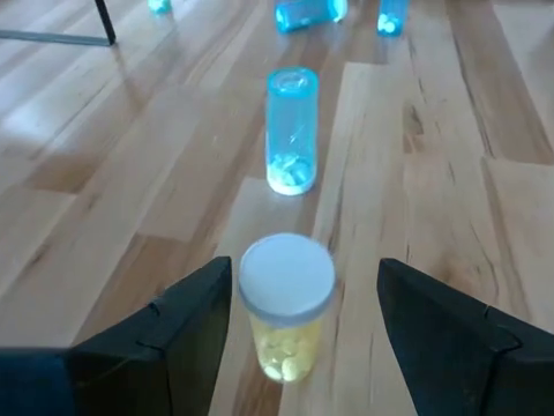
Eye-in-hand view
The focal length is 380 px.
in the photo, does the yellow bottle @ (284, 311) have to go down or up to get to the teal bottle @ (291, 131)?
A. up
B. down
A

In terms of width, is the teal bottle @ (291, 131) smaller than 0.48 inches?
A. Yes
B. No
B

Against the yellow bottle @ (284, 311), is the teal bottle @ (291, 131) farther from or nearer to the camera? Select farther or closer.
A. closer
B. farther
B

